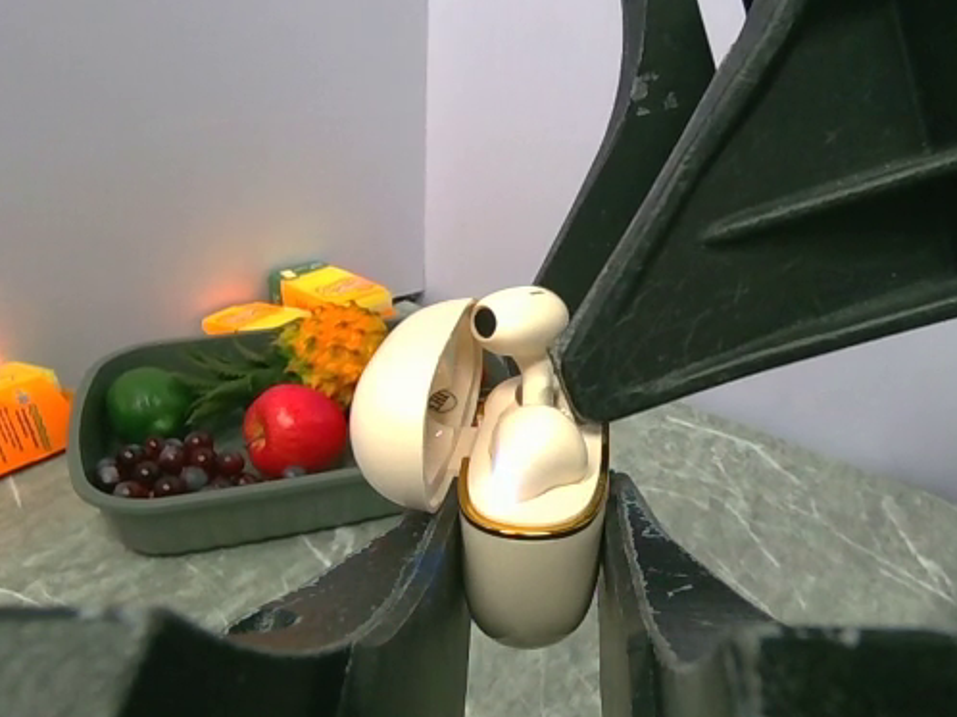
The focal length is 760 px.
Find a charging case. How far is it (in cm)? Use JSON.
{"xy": [419, 421], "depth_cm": 10.1}
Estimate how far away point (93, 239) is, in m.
0.663
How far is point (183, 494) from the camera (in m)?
0.503
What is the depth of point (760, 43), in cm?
11.5
